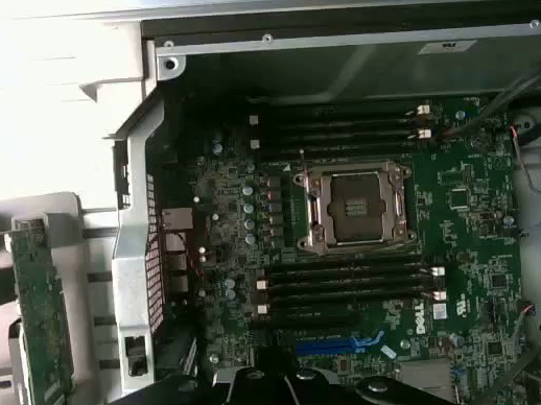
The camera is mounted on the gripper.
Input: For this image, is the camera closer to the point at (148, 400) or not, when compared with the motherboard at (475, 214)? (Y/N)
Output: Y.
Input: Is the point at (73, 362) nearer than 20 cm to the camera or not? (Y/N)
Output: N.
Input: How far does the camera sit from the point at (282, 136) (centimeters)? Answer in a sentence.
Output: Seen from the camera, the point at (282, 136) lies at a depth of 35.7 cm.
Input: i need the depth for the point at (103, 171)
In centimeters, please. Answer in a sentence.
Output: The point at (103, 171) sits 36.5 cm from the camera.
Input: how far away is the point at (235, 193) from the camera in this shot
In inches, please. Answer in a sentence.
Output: The camera is separated from the point at (235, 193) by 14.0 in.
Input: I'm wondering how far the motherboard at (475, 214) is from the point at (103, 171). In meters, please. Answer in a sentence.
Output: The actual distance between the point at (103, 171) and the motherboard at (475, 214) is close to 0.333 m.
